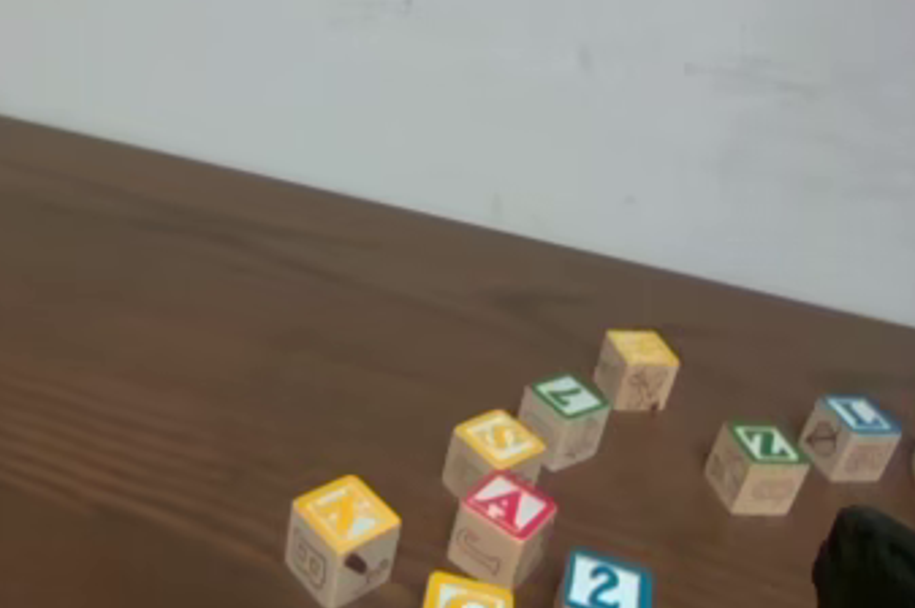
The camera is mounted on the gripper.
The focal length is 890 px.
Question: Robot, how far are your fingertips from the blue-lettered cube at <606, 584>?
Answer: Approximately 244 mm

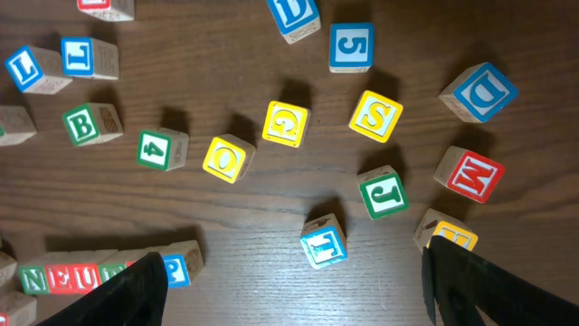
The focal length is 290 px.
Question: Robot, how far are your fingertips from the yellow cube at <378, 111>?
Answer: Approximately 152 mm

